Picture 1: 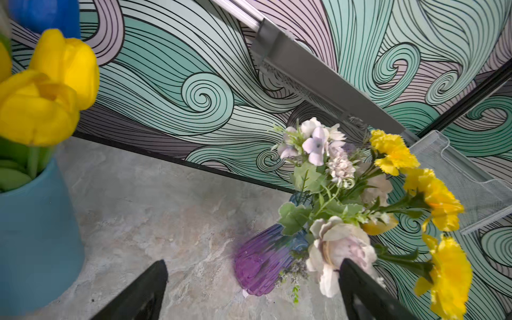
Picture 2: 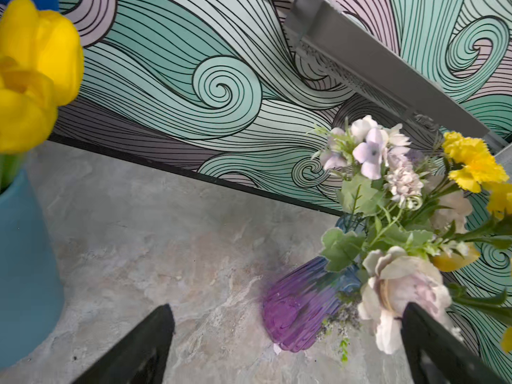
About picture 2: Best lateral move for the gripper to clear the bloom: left.
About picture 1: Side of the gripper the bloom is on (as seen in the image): right
